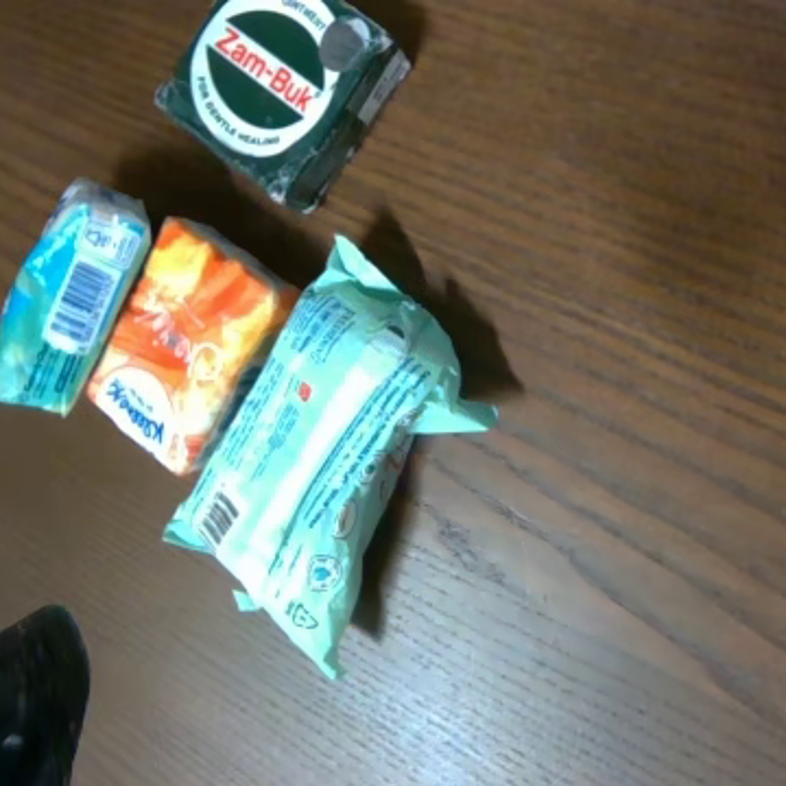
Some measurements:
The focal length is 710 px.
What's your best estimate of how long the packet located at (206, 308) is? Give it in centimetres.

7.5cm

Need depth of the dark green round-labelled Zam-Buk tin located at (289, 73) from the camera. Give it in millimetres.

227mm

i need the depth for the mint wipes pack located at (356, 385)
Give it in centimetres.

21.0cm

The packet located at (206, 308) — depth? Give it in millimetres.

229mm

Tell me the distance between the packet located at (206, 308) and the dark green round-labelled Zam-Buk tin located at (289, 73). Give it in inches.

3.2in

